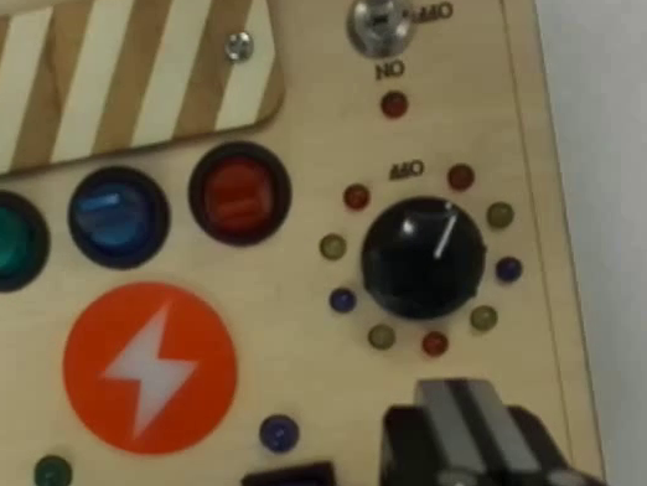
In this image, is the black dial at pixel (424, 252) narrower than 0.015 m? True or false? false
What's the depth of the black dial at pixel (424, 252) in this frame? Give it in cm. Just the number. 19.2
